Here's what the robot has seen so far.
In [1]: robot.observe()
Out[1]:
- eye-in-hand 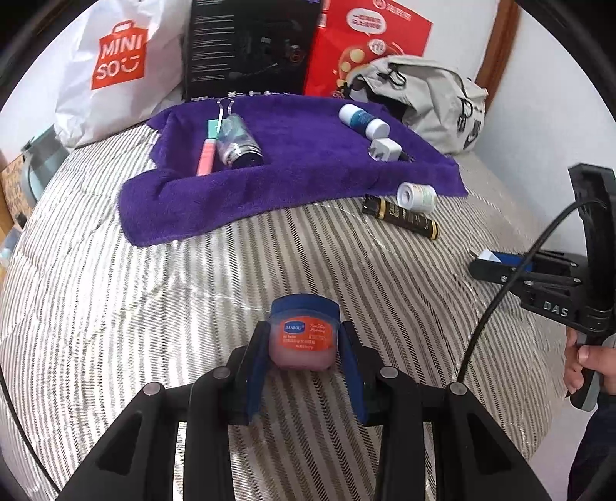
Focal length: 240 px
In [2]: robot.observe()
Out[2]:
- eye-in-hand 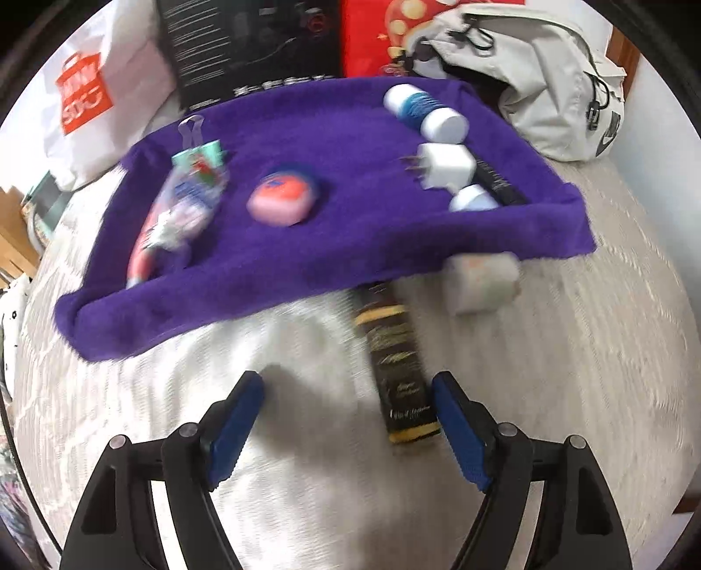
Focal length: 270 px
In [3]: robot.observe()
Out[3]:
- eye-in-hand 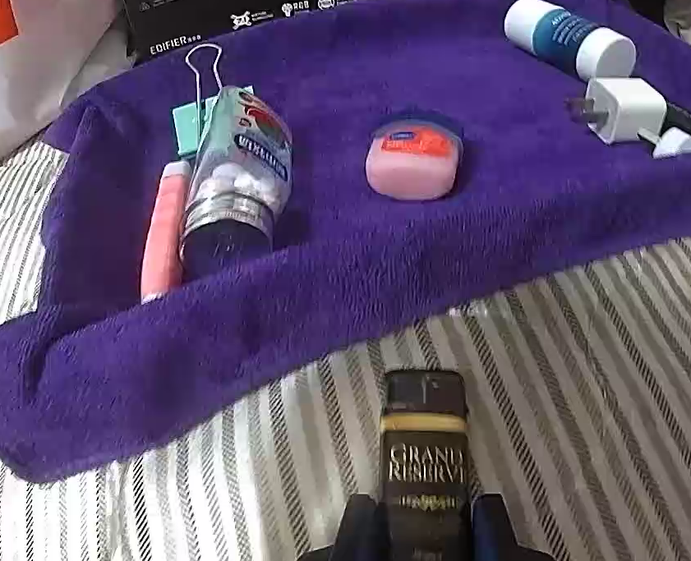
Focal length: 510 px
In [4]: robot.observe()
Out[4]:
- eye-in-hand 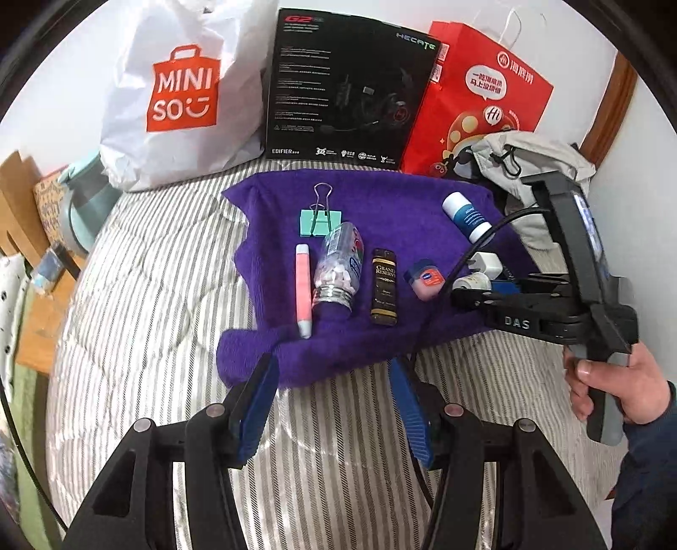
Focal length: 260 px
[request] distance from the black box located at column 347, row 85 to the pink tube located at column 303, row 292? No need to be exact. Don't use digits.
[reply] Twenty-eight centimetres.
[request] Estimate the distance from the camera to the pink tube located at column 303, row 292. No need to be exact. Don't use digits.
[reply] Twenty centimetres.
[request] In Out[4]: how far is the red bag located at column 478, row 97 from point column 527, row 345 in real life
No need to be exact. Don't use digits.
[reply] Thirty-four centimetres.
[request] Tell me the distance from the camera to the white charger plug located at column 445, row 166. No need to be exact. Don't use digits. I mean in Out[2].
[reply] Fourteen centimetres.
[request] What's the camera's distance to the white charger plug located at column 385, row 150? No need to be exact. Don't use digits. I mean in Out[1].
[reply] Twenty-five centimetres.
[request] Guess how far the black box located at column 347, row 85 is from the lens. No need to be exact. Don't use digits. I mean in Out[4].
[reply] Twenty-six centimetres.
